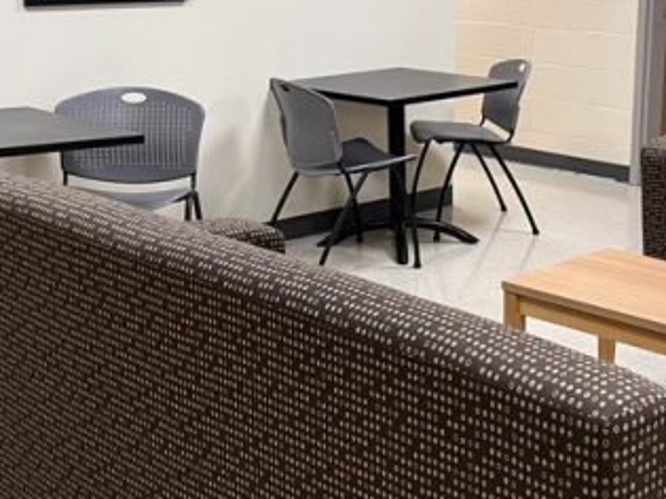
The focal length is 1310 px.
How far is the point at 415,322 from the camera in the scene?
64.3 inches

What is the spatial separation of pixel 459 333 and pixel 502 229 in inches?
176

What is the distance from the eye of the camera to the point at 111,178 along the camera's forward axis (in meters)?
4.90

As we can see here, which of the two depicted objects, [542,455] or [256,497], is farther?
[256,497]

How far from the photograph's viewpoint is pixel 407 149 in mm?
6146

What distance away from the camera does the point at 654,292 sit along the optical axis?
3299 millimetres

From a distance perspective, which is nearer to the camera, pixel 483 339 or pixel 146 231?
pixel 483 339

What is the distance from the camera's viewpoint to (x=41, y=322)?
2379 mm

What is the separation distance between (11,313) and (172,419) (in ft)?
1.70

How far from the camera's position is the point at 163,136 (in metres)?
4.99

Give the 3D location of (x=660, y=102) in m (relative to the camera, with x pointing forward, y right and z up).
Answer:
(7.13, 1.81, 0.82)

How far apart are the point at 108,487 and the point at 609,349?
186 cm

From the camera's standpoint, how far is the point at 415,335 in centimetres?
161

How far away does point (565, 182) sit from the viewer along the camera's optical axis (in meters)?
7.19

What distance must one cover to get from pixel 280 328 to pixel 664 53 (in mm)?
5710

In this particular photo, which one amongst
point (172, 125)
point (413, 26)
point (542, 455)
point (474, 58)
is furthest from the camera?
point (474, 58)

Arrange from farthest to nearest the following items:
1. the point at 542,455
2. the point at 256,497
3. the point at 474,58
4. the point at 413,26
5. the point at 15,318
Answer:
the point at 474,58, the point at 413,26, the point at 15,318, the point at 256,497, the point at 542,455

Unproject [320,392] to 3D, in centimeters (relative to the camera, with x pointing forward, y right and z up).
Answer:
(177, -2, -19)

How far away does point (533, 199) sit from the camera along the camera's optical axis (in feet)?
22.0

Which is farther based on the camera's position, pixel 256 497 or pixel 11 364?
pixel 11 364

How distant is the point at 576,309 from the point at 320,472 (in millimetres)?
1575

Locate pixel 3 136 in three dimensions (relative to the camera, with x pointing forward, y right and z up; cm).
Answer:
(420, -100, 34)

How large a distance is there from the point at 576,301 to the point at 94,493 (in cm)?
138
